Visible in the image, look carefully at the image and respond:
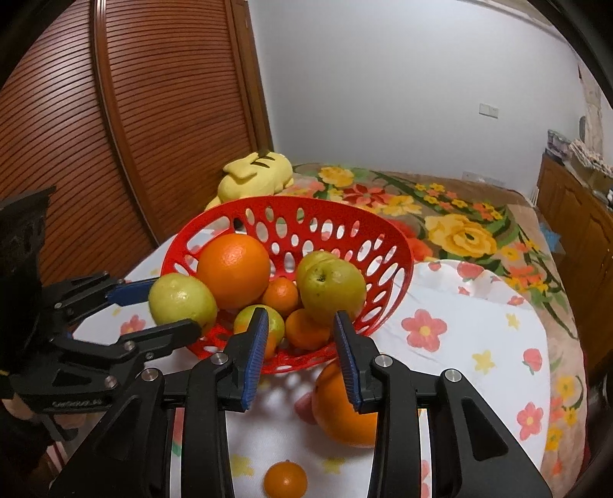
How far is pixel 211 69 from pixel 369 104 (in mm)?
1314

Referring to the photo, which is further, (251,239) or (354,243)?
(354,243)

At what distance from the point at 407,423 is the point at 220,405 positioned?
0.06m

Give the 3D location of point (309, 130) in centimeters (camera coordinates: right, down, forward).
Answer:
(8.3, -112.6, 195.5)

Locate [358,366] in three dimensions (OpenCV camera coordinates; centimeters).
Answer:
(2.1, 4.0, 7.6)

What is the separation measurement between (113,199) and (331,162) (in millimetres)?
1864

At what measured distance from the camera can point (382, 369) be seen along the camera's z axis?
7.3cm

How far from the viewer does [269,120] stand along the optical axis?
6.672ft

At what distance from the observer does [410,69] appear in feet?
4.03

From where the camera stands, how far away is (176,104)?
2.247 feet

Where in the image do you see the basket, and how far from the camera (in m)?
[291, 200], 0.309 m

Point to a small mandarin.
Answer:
(286, 479)

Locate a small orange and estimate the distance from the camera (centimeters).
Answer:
(307,330), 21.1 centimeters

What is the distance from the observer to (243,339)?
9.3 cm

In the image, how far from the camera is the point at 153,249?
0.81 m

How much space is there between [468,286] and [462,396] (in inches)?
20.80

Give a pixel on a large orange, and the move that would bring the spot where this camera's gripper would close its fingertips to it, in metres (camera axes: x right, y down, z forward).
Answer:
(345, 414), offset (0.028, 0.066, -0.005)

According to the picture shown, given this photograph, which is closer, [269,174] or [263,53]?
[269,174]

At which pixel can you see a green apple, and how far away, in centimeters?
[331, 290], 17.9 centimeters

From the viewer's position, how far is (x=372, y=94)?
1508mm

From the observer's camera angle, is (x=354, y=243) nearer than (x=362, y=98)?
Yes

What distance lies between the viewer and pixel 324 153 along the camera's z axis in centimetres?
205.5
